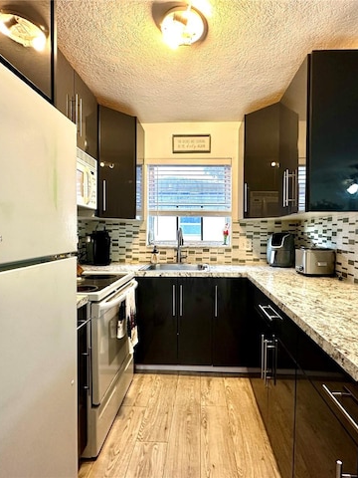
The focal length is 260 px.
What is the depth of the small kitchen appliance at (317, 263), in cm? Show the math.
Edges: (295, 261), (335, 261)
Physical size ≈ 30.1 cm
Apparent size = 335 - 295 = 40 px
Depth = focal length × physical size / apparent size = 260 × 30.1 / 40 = 195.7 cm
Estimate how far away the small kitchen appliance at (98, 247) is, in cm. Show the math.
Edges: (100, 230), (100, 266)
Physical size ≈ 36.3 cm
Apparent size = 266 - 230 = 36 px
Depth = focal length × physical size / apparent size = 260 × 36.3 / 36 = 262.2 cm
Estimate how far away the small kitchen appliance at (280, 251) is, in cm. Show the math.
Edges: (281, 232), (281, 267)
Physical size ≈ 34.7 cm
Apparent size = 267 - 232 = 35 px
Depth = focal length × physical size / apparent size = 260 × 34.7 / 35 = 257.8 cm
